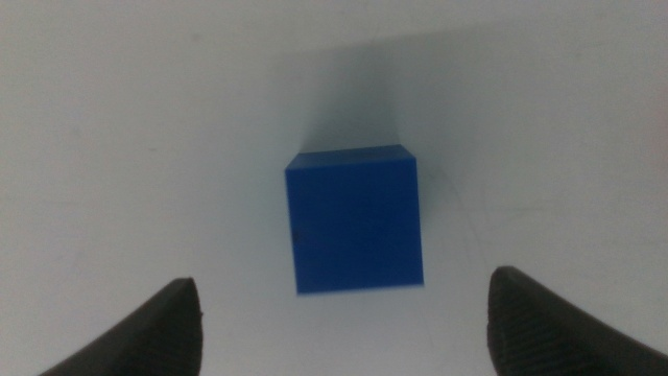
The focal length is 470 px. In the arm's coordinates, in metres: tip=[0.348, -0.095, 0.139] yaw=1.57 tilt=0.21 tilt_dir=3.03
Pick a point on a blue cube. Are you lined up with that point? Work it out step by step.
Blue cube: at (353, 205)
Going straight down, the gripper lands at: (341, 250)
Gap right in the image ≈ 0.004 m
Gap up in the image ≈ 0.016 m
Image right, in the arm's axes = (cos(yaw), sin(yaw)) = (cos(1.57), sin(1.57)) = (0.001, 1.000)
Image up, in the arm's axes = (-sin(yaw), cos(yaw)) = (-1.000, 0.001)
Move = gap right × image right + gap up × image up = 0.004 × (0.001, 1.000) + 0.016 × (-1.000, 0.001) = (-0.016, 0.004) m
Target = tip + move = (0.348, -0.095) + (-0.016, 0.004) = (0.332, -0.091) m
Distance to move = √((-0.016)² + 0.004²) = 0.016 m
Lined up (within 0.02 m)? 0.016 < 0.02, so yes
